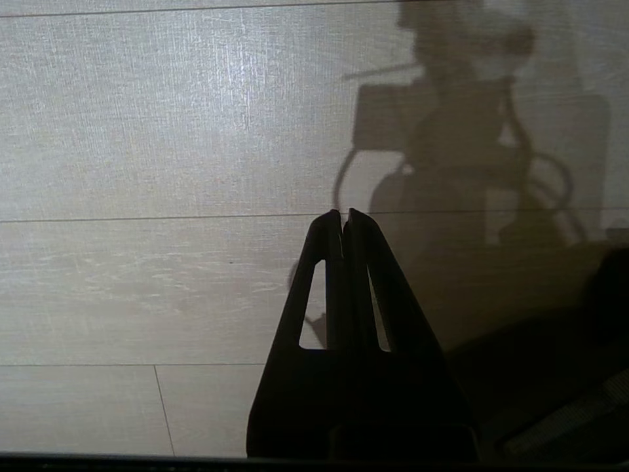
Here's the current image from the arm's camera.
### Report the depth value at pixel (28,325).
Roughly 0.511 m from the viewpoint.

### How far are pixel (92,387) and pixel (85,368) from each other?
roughly 0.031 m

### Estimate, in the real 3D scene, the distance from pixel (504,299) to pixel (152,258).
I get 0.396 m.

